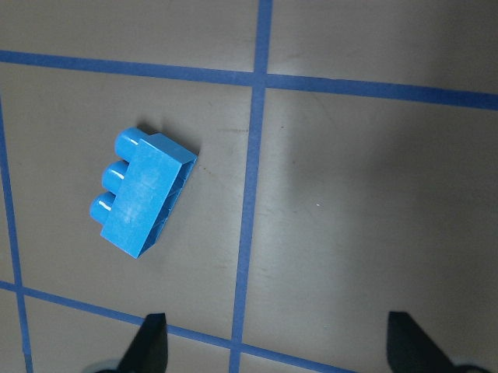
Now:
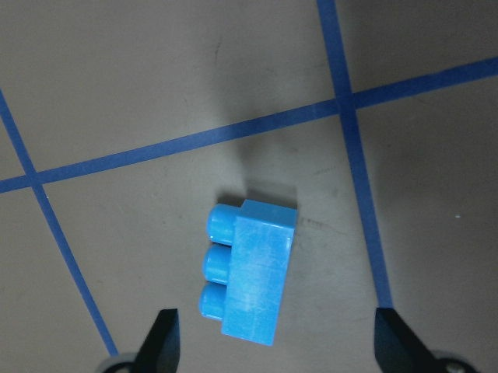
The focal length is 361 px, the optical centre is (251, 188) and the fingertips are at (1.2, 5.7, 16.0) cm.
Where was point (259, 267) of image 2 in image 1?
[145, 188]
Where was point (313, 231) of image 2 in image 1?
[204, 179]
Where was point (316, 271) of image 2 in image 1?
[198, 214]
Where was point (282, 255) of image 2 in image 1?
[167, 184]
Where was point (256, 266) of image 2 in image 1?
[143, 186]
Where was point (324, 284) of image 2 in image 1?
[201, 227]
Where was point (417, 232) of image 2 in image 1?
[284, 207]
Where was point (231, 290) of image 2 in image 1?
[118, 200]
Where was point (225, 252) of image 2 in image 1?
[124, 168]
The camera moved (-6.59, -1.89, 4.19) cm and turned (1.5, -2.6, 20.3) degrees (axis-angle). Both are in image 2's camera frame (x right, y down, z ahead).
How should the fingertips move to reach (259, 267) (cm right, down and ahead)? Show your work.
In image 1: (145, 188)
Lens distortion: small
Corrected for the turn = (145, 188) rotated by (-1.5, 2.6, -20.3) degrees = (170, 231)
Disparity in x = 170 - 259 = -89 px
Pixels from centre = 170 - 251 = -81 px
Depth = (focal length · move right - pixels from centre · move ahead) / disparity = (361 · (-6.59) - (-81) · 4.19) / (-89) = (-2378.99 - (-339.39)) / (-89) = -2039.6 / (-89) = 22.9 cm
Right of the camera = (x - centre x) · depth / focal length = (259 - 251) · 22.9 / 361 = 0.5 cm
Down from the camera = (y - centre y) · depth / focal length = (267 - 188) · 22.9 / 361 = 5.0 cm
Offset = (right, down, depth) - fingertips = (0.5, 5.0, 22.9) - (1.2, 5.7, 16.0) = (-0.7, -0.7, 6.9) cm
Between the fingers? no
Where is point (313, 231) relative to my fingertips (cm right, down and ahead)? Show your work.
In image 1: (204, 179)
Lens distortion: small
Corrected for the turn = (204, 179) rotated by (-1.5, 2.6, -20.3) degrees = (222, 202)
Disparity in x = 222 - 313 = -91 px
Pixels from centre = 222 - 251 = -29 px
Depth = (focal length · move right - pixels from centre · move ahead) / disparity = (361 · (-6.59) - (-29) · 4.19) / (-91) = (-2378.99 - (-121.51)) / (-91) = -2257.48 / (-91) = 24.8 cm
Right of the camera = (x - centre x) · depth / focal length = (313 - 251) · 24.8 / 361 = 4.3 cm
Down from the camera = (y - centre y) · depth / focal length = (231 - 188) · 24.8 / 361 = 3.0 cm
Offset = (right, down, depth) - fingertips = (4.3, 3.0, 24.8) - (1.2, 5.7, 16.0) = (3.1, -2.7, 8.8) cm
Between the fingers? no
